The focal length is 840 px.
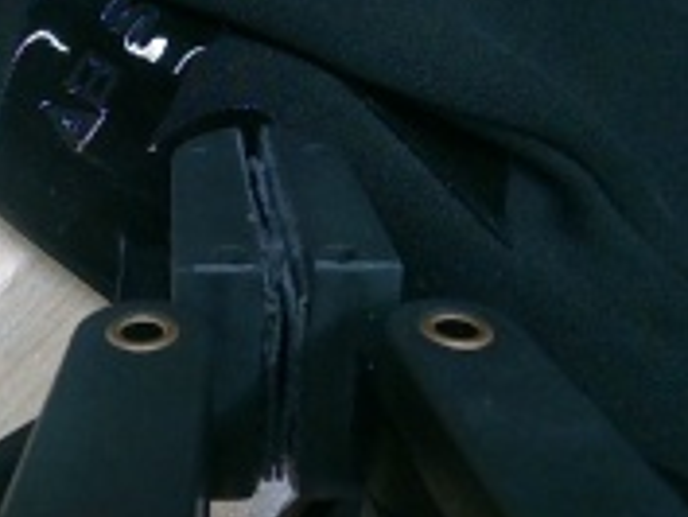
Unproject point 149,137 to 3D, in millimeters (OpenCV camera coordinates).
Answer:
(-24, -15, 100)

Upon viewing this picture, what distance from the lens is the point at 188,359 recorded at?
7.1 centimetres

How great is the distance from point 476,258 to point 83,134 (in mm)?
53

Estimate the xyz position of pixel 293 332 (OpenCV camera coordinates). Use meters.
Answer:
(-0.005, 0.007, 0.083)

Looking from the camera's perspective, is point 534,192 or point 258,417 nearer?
point 258,417

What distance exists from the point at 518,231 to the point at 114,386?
0.224 feet

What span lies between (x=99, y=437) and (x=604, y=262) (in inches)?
3.19

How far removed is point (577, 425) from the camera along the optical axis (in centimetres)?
6.7

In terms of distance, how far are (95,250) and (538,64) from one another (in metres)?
0.073

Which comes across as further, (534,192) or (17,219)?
(534,192)

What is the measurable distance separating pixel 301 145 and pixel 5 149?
1.41 inches

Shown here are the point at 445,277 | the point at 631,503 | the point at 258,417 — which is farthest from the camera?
the point at 445,277

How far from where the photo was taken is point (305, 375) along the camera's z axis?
8.2cm

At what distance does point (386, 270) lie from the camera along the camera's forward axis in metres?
0.081

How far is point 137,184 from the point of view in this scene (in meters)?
0.098

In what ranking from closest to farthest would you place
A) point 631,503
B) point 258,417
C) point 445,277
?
1. point 631,503
2. point 258,417
3. point 445,277

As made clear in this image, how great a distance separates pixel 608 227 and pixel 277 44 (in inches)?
2.02

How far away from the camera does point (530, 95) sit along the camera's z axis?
124 millimetres

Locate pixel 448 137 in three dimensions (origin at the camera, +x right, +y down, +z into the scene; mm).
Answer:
(14, -17, 122)

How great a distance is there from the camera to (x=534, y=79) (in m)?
0.125

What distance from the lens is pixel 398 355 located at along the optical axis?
74mm

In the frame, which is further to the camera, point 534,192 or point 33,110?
point 534,192

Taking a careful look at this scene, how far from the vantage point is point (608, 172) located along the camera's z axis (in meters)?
0.126
